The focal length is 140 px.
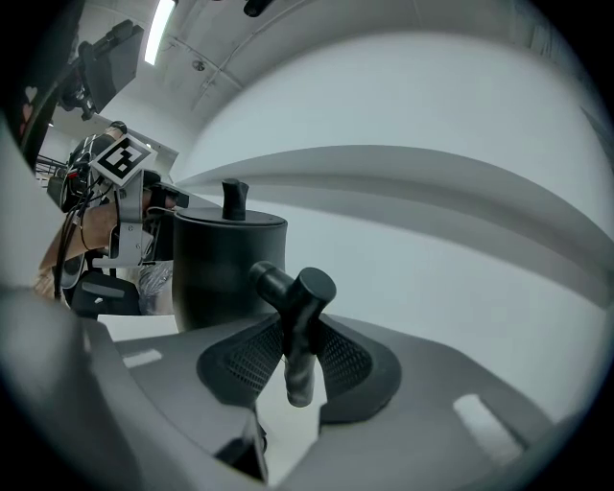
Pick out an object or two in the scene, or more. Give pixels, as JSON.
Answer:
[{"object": "dark handle", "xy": [297, 312]}]

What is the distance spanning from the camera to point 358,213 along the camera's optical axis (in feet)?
1.534

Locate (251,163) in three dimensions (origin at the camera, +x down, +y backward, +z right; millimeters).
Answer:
(-402, -644, -271)

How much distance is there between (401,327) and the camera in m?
0.341

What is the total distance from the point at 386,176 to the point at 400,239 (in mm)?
209

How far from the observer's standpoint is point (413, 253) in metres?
0.361

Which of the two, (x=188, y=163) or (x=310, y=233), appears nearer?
(x=310, y=233)

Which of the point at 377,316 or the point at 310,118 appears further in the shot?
the point at 310,118

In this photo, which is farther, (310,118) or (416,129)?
(310,118)

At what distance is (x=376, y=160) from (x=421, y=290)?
15.34 inches

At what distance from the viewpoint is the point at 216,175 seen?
1.020 m

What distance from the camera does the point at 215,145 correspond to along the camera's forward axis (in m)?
1.003

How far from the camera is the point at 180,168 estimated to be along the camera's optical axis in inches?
77.40

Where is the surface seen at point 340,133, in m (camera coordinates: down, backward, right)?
(-0.324, -0.359, 0.099)

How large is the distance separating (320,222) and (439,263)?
0.407 metres

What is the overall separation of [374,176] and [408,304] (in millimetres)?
418

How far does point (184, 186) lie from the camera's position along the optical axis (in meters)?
2.024

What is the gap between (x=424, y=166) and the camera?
29.0cm
